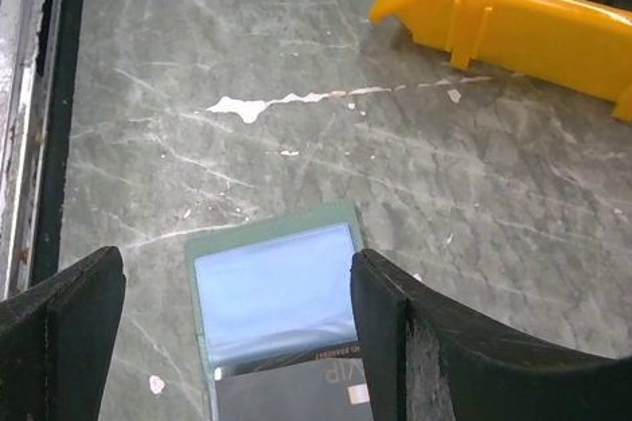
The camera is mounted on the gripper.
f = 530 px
end effector approach distance the yellow bin at (515, 4): 13.5 centimetres
left/right shift for the yellow bin at (515, 4): 12.0 centimetres to the right
the card holder at (280, 381) forward separation from the gripper tips along the gripper's pointing direction: 1.8 centimetres
side offset from the fingertips to the card holder at (280, 381): 1.6 centimetres to the right
